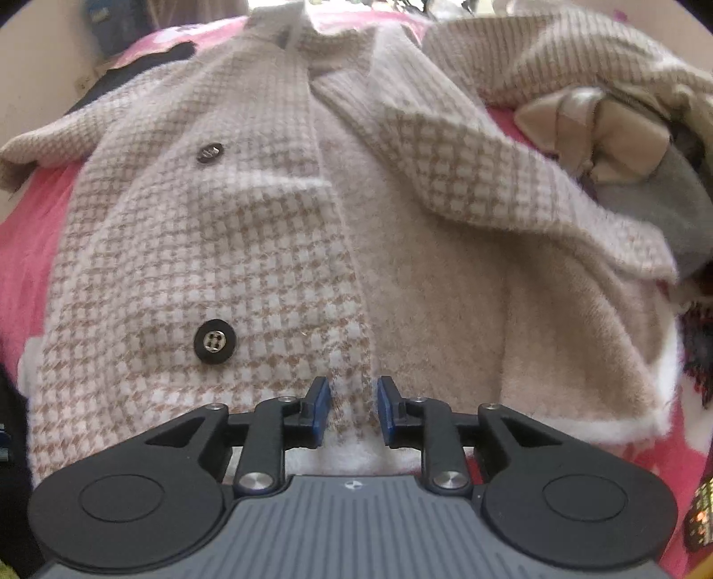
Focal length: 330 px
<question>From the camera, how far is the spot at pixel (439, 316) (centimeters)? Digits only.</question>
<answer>18.0</answer>
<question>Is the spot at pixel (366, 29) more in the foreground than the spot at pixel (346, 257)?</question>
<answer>No.</answer>
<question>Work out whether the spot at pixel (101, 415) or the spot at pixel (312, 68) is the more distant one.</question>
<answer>spot at pixel (312, 68)</answer>
